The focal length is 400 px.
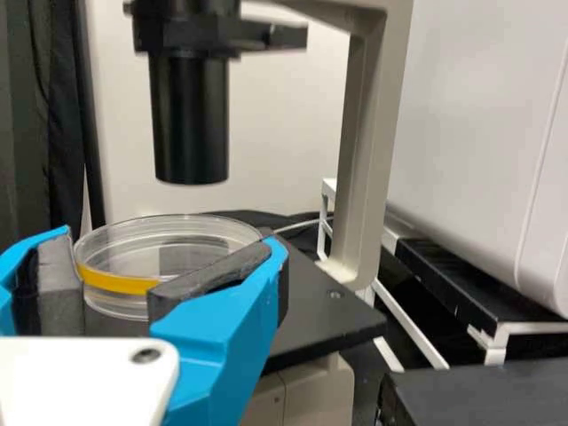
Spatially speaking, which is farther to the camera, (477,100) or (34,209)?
(34,209)

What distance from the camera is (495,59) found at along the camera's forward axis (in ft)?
1.057

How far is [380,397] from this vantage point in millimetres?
237

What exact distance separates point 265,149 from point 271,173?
2.48 inches

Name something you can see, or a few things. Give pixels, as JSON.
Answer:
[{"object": "petri dish", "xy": [177, 232]}, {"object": "yellow-orange band", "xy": [119, 284]}]

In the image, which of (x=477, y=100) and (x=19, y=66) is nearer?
(x=477, y=100)

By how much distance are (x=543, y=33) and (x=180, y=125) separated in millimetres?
257

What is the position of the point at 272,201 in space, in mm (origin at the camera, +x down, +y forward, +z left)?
(-25, 1044, 21)

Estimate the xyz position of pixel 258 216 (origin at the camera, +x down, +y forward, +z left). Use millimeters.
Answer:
(16, 1001, 56)

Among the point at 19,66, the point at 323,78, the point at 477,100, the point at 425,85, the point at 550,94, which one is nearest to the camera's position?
the point at 550,94

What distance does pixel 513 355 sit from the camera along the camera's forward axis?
308 millimetres

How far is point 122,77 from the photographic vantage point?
35.15 inches

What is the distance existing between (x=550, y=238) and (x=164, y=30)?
0.273m

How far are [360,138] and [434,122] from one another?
5.60 inches

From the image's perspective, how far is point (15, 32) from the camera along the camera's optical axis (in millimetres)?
804

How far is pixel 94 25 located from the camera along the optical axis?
0.854m

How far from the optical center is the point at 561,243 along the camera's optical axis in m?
0.267

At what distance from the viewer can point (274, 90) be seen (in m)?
0.968
